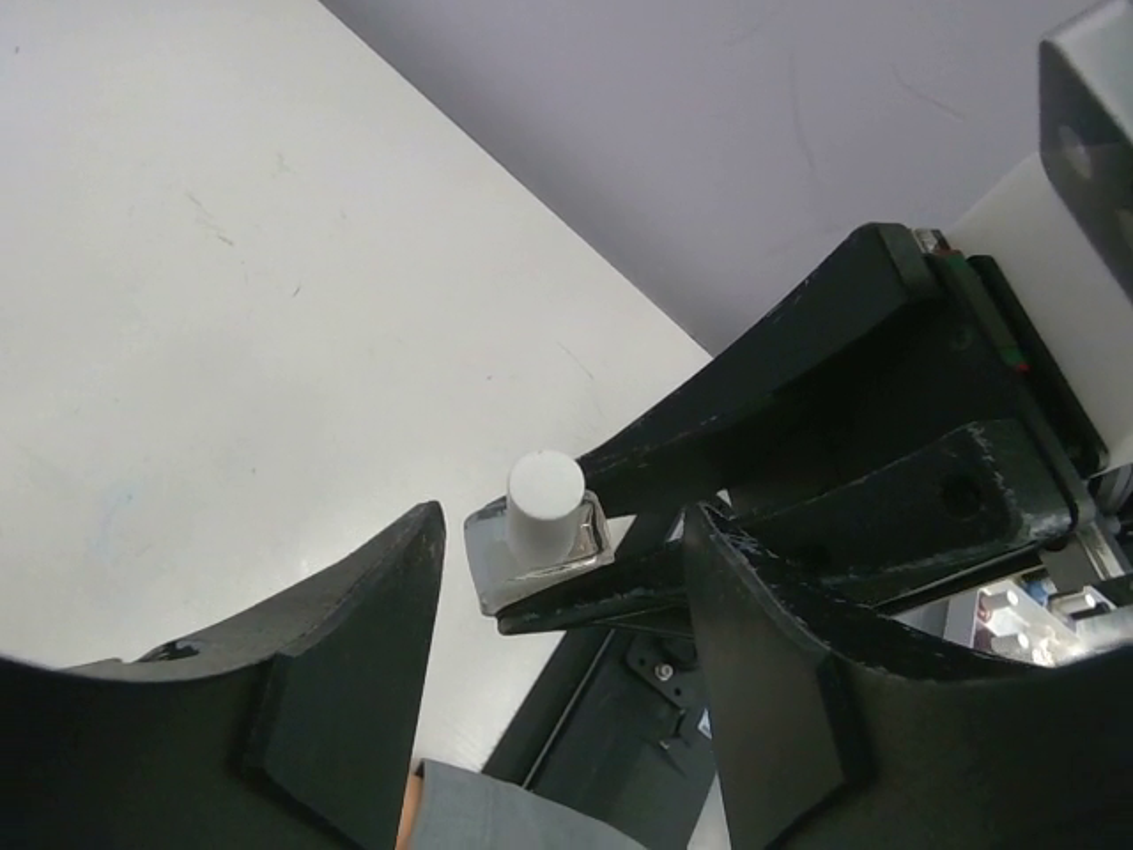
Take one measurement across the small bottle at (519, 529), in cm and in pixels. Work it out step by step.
True size ~ 3.5 cm
Edge pixels: (468, 553), (595, 496)
Size in pixels = sqrt((595 - 468)**2 + (553 - 496)**2) = 139 px
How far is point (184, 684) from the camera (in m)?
0.051
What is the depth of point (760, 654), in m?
0.088
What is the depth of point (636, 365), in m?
0.703
